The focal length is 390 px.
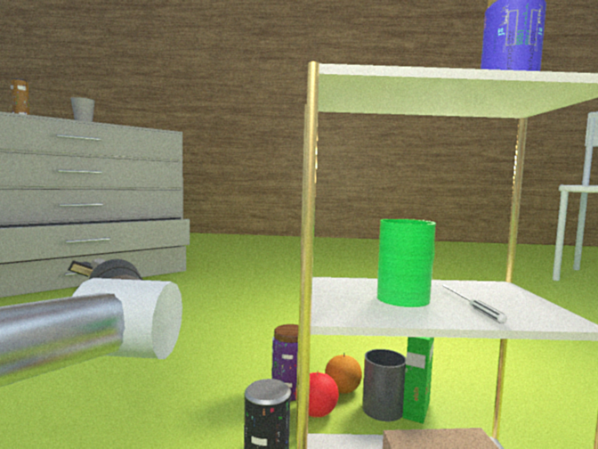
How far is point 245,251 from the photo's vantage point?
2425 millimetres

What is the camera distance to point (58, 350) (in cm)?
40.0

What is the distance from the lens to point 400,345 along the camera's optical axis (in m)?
1.083

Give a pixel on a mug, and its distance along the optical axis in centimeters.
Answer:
(406, 262), 49.8 centimeters

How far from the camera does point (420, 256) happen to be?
0.497m

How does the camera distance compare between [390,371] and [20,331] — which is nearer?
[20,331]

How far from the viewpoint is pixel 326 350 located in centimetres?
103.8

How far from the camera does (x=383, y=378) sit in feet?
2.385

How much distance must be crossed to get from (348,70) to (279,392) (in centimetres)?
48.6

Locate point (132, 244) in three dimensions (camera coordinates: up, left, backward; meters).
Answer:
(-0.083, 0.689, -1.633)

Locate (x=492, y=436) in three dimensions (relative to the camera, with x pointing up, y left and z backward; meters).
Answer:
(-0.371, -0.338, -0.679)

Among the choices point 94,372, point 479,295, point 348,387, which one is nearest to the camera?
point 479,295

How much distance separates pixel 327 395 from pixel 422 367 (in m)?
0.181

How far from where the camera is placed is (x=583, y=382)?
0.897 m

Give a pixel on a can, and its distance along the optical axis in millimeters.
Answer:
[267,415], 599 millimeters

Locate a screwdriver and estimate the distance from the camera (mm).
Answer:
[484,308], 478 mm

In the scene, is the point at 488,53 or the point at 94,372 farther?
the point at 94,372

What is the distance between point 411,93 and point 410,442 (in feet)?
1.708

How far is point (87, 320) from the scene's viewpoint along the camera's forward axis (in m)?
0.430

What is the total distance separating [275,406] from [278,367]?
18.8 centimetres
